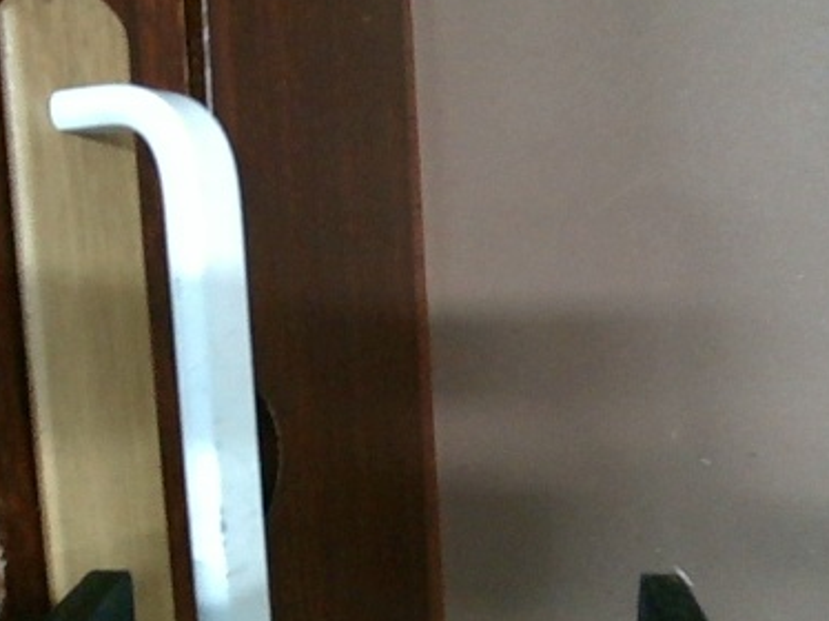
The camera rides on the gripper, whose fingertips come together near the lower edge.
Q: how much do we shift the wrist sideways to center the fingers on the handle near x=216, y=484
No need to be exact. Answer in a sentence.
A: Measured left/right from the fingertips, the handle near x=216, y=484 sits 3 centimetres left.
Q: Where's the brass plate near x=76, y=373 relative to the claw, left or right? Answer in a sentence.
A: From the hand's current position, the brass plate near x=76, y=373 is to the left.
